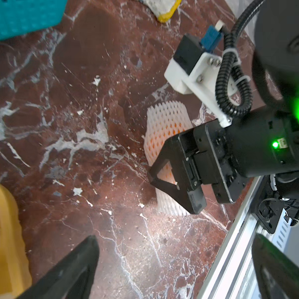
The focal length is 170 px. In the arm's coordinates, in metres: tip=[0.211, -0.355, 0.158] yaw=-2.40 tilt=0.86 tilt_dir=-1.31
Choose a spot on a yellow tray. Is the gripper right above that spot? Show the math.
Yellow tray: at (10, 206)
Spot straight below the gripper: (121, 218)
Error right in the picture ~ -0.098 m
Error up in the picture ~ 0.018 m
Picture right, in the arm's axes = (cos(yaw), sin(yaw)) = (cos(-2.40), sin(-2.40)) = (-0.737, -0.675)
Picture up, in the arm's axes = (-sin(yaw), cos(yaw)) = (0.675, -0.737)
Move = error right * picture right + error up * picture up = -0.098 * (-0.737, -0.675) + 0.018 * (0.675, -0.737) = (0.084, 0.053) m
Goal = tip + move = (0.211, -0.355) + (0.084, 0.053) = (0.295, -0.302) m
Distance to move = sqrt(0.084**2 + 0.053**2) = 0.099 m
Lined up (within 0.02 m)? 0.099 >= 0.02, so no
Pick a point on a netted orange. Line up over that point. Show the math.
Netted orange: at (165, 129)
Spot straight below the gripper: (121, 218)
Error right in the picture ~ 0.033 m
Error up in the picture ~ 0.100 m
Picture right, in the arm's axes = (cos(yaw), sin(yaw)) = (cos(-2.40), sin(-2.40)) = (-0.737, -0.675)
Picture up, in the arm's axes = (-sin(yaw), cos(yaw)) = (0.675, -0.737)
Move = error right * picture right + error up * picture up = 0.033 * (-0.737, -0.675) + 0.100 * (0.675, -0.737) = (0.043, -0.096) m
Goal = tip + move = (0.211, -0.355) + (0.043, -0.096) = (0.254, -0.451) m
Distance to move = sqrt(0.043**2 + (-0.096)**2) = 0.105 m
Already lined up (within 0.02 m)? 0.105 >= 0.02, so no
